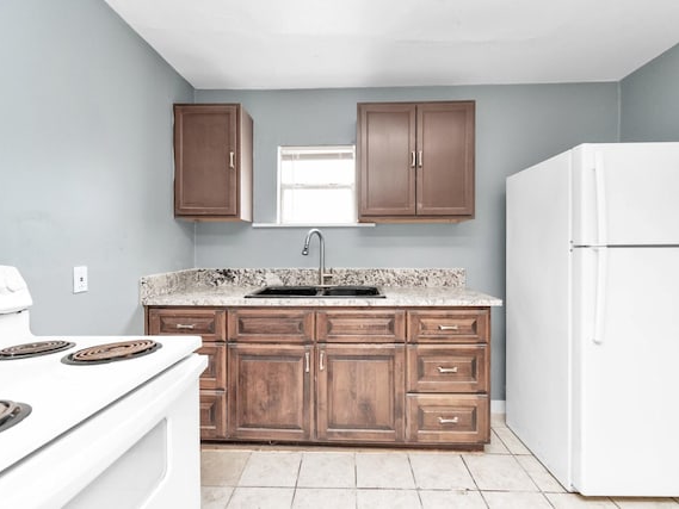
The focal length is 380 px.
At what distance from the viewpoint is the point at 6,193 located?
1311mm

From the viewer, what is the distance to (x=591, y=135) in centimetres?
278

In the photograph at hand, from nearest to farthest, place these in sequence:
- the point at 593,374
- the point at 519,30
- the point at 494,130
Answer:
the point at 593,374
the point at 519,30
the point at 494,130

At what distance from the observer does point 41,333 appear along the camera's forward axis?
1.47 meters

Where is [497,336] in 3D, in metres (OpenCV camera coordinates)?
(1.16, 0.61, 2.81)

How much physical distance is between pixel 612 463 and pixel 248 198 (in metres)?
2.55

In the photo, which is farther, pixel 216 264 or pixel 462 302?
pixel 216 264

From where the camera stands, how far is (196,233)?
9.45ft

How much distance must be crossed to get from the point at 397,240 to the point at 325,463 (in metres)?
1.54

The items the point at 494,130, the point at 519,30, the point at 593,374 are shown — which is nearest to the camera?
the point at 593,374

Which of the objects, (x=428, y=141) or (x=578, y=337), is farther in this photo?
(x=428, y=141)

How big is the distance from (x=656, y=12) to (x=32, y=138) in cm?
294

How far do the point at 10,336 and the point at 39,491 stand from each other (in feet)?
2.86

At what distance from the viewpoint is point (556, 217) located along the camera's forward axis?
1980 mm

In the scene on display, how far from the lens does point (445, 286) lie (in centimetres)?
278

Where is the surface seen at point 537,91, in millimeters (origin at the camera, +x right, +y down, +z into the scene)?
(1450, -1197, 2798)

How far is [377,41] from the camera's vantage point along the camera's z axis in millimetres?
2204

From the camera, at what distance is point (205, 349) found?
2.19m

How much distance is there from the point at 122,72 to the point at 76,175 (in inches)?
27.1

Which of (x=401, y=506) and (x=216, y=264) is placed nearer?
(x=401, y=506)

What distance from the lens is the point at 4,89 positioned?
4.26 ft

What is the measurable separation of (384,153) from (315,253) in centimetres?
89

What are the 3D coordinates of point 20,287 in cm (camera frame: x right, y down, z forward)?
(-97, 10, 116)
